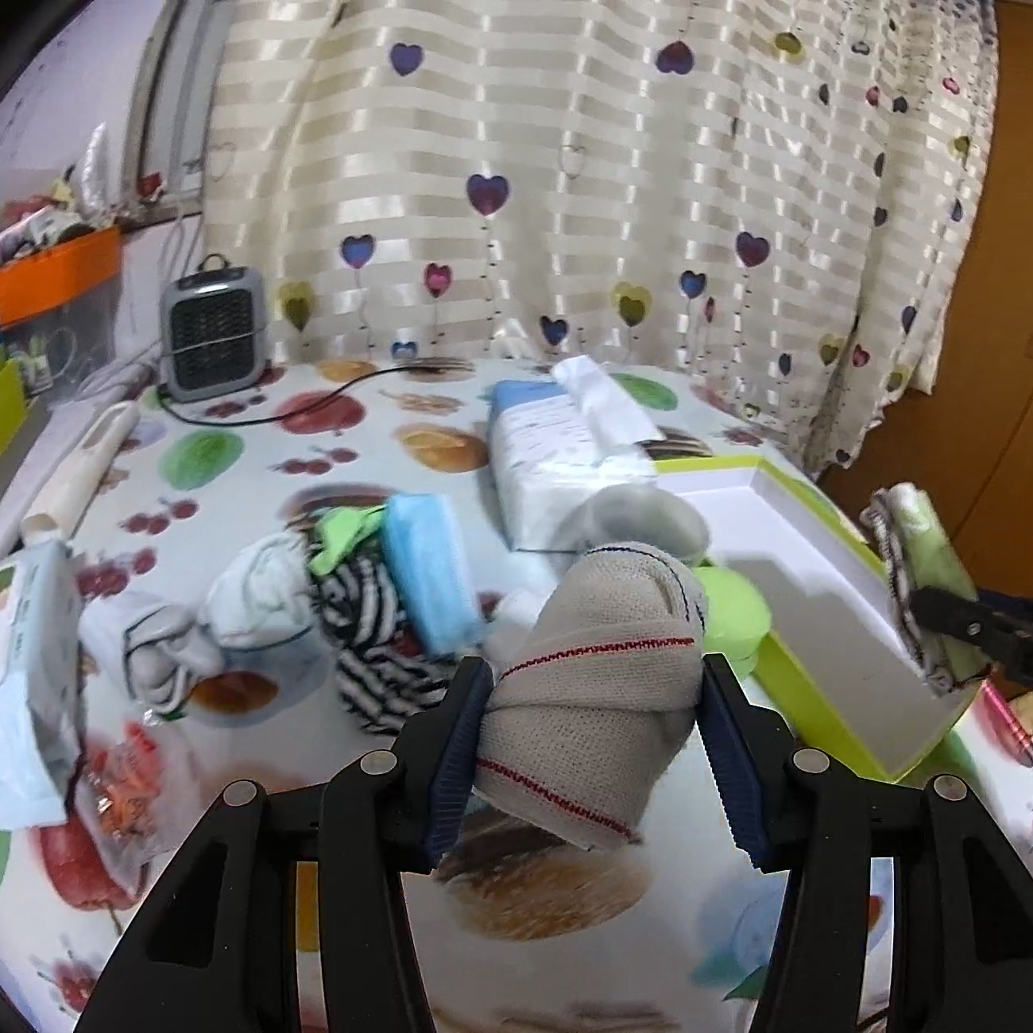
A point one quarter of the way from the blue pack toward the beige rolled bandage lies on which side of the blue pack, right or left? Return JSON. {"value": "right"}
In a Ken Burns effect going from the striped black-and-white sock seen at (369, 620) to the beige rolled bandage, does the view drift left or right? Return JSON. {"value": "right"}
